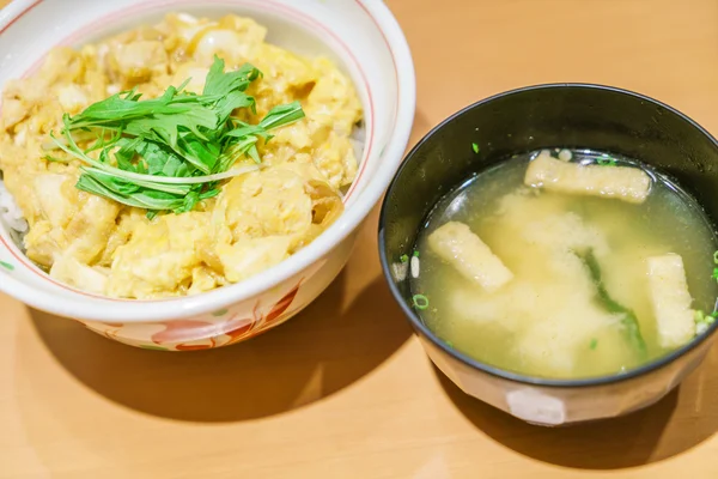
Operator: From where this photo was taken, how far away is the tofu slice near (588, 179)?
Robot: 38.2 cm
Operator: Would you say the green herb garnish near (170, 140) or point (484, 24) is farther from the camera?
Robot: point (484, 24)
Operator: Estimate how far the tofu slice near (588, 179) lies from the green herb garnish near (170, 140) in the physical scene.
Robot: 13.7 cm
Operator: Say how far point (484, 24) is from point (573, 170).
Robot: 11.0 cm
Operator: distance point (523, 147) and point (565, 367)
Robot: 8.5 cm
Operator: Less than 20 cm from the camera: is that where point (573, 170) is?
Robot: no
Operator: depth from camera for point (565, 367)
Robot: 34.5 cm
